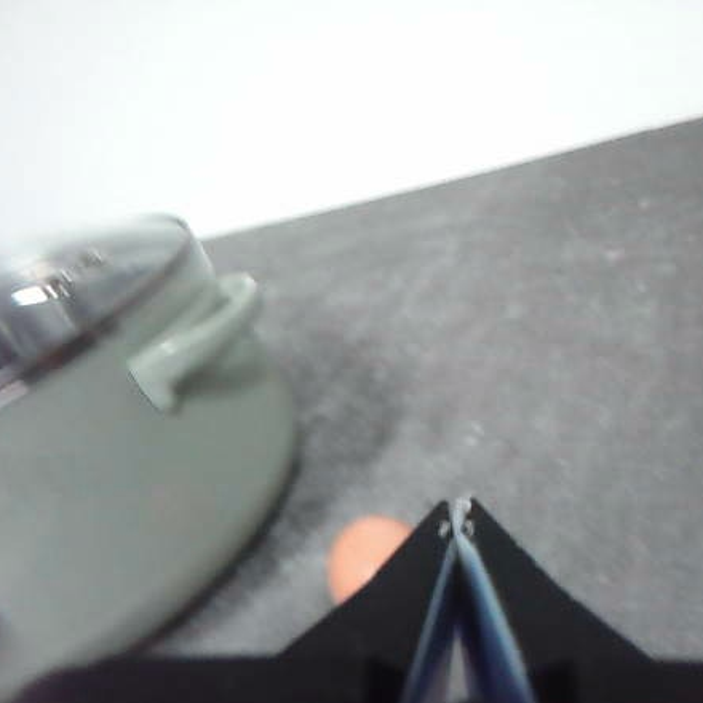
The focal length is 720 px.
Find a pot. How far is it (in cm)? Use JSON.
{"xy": [96, 448], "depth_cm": 28.3}
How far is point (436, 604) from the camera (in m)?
0.096
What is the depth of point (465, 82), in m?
0.744
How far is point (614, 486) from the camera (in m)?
0.321
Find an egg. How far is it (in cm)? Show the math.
Pixel: (368, 555)
Opposite edges: (327, 582), (392, 518)
Apparent span = √((392 - 327)² + (582 - 518)²) = 91 px
Physical span ≈ 3.6 cm
Depth = focal length × physical span / apparent span = 720 × 3.6 / 91 = 28.5 cm
